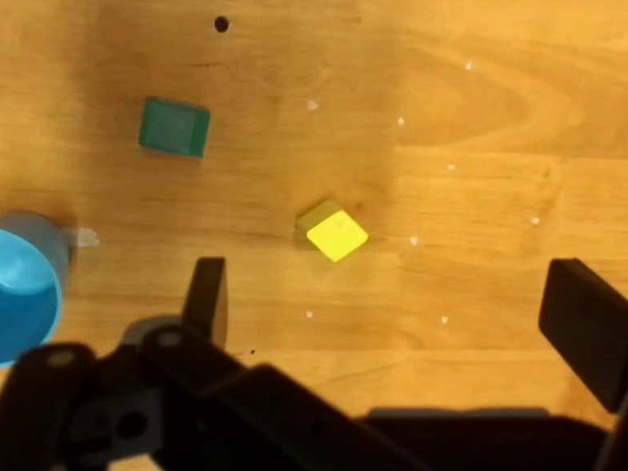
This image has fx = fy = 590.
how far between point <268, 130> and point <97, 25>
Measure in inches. 4.6 inches.
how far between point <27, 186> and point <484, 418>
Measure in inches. 13.0 inches.
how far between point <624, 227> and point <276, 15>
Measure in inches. 11.4 inches.
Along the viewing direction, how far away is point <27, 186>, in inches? 13.8 inches.
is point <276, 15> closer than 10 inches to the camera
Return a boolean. False
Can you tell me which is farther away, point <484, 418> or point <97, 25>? Point <97, 25>.
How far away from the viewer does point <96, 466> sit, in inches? 4.3 inches.
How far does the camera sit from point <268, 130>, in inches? 14.7 inches.
